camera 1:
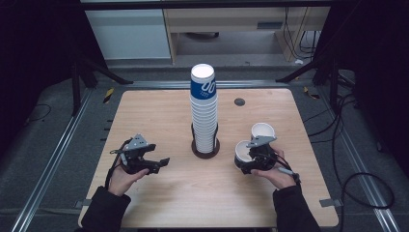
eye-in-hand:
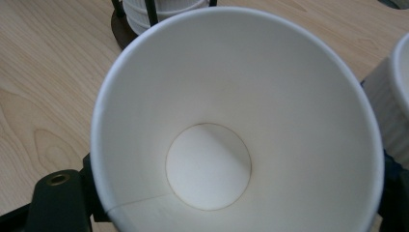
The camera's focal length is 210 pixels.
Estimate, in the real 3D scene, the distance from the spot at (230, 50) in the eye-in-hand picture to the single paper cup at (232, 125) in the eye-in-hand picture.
About 62 millimeters

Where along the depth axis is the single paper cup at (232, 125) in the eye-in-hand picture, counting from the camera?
About 136 millimeters

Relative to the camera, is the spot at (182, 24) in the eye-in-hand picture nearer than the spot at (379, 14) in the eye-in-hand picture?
Yes

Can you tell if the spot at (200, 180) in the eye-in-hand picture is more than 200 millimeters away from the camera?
No

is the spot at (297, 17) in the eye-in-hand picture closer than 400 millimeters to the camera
Yes

